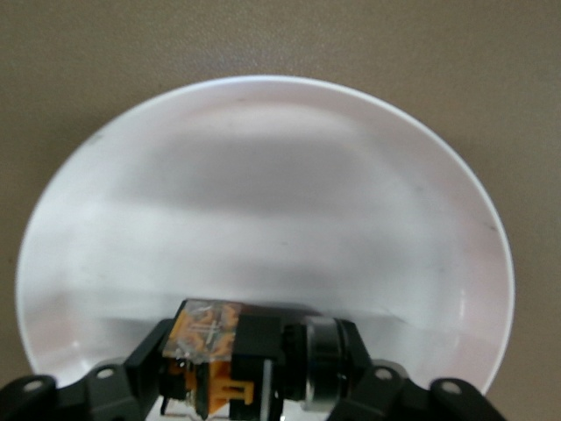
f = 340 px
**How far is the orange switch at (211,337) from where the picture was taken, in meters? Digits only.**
0.120

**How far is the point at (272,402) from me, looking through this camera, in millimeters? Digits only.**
116

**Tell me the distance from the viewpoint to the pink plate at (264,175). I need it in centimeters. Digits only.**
12.8

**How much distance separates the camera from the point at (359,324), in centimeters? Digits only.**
14.9

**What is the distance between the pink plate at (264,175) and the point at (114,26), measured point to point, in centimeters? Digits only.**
7.3

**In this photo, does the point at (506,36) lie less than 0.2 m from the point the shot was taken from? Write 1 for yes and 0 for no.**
1

